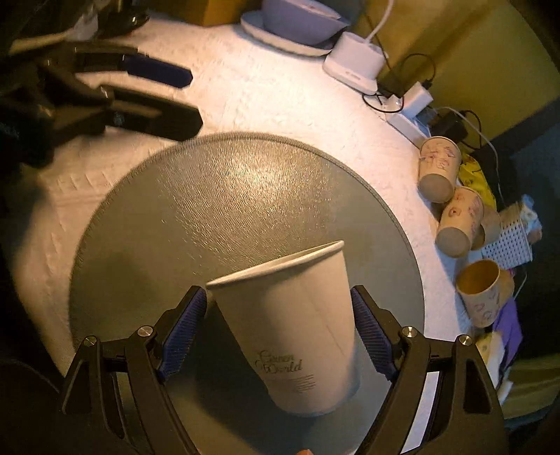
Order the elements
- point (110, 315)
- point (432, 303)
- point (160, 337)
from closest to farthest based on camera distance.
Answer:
point (160, 337) < point (110, 315) < point (432, 303)

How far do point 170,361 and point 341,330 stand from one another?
0.07 meters

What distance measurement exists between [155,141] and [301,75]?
22.2cm

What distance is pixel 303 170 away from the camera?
18.4 cm

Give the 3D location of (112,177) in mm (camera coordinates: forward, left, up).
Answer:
(128, 129, 40)

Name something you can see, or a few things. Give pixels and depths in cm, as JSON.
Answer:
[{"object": "grey round mat", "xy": [217, 196], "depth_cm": 15.0}, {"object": "tilted white cup", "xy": [294, 322], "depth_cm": 7.5}]

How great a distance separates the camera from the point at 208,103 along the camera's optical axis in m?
0.18

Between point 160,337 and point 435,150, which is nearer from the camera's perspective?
point 160,337

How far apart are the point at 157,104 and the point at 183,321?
9.3cm

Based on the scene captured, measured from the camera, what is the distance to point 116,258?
0.370ft

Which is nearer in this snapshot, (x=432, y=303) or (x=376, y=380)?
(x=376, y=380)

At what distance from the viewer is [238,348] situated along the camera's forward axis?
4.80 inches

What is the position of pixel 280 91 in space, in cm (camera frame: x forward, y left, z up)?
(21.8, -0.4, 16.2)

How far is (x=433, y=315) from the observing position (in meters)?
0.19

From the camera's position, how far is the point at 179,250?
130mm

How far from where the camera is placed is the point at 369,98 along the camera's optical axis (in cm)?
29.3

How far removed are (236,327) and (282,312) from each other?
24 millimetres

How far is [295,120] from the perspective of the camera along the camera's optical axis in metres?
0.21
